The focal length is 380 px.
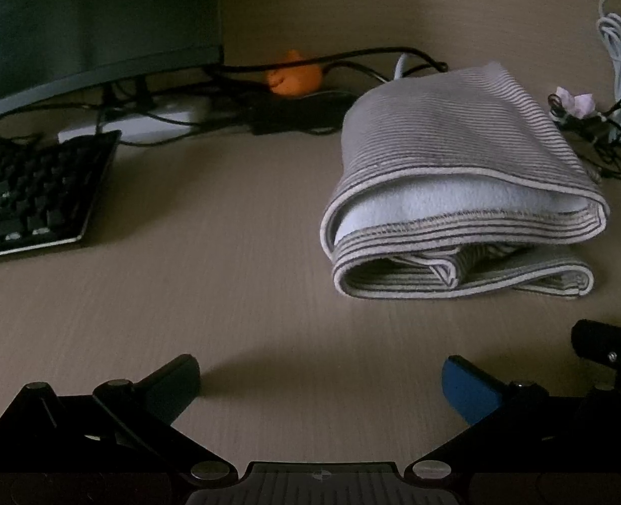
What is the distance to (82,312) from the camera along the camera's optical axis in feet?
0.589

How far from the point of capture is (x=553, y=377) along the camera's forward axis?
5.62 inches

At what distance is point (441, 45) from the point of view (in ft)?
1.190

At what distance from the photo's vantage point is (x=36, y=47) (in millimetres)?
236

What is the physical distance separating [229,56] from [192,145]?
0.120 meters

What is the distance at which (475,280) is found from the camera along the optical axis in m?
0.180

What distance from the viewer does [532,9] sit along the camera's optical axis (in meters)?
0.319

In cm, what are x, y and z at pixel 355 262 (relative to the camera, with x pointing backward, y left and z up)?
(-16.8, -2.0, -0.4)

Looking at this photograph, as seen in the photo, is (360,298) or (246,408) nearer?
(246,408)

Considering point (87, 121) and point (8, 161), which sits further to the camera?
point (87, 121)

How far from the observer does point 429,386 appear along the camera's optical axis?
14.7 cm

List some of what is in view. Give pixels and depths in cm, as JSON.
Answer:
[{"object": "curved monitor", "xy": [43, 23], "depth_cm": 22.4}, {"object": "wooden desk", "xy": [229, 290], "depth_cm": 19.4}, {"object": "grey striped garment", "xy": [460, 174], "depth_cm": 16.5}, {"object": "black keyboard", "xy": [3, 199], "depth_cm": 22.0}, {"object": "orange toy", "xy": [294, 76], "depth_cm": 34.7}]

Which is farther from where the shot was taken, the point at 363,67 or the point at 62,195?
the point at 363,67

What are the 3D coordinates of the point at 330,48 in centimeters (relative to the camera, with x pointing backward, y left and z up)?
(-37.2, -2.1, 22.6)

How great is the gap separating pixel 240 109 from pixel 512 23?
0.332m

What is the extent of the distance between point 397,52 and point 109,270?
306 mm

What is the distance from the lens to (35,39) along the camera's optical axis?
231 millimetres

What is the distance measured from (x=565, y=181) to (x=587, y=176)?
0.026 m
